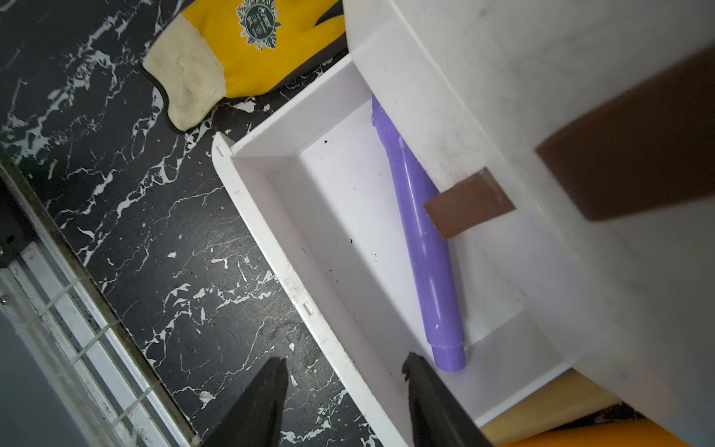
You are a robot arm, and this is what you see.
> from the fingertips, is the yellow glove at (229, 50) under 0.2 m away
No
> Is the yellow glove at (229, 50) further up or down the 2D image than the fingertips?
Up
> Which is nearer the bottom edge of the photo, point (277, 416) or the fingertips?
Point (277, 416)
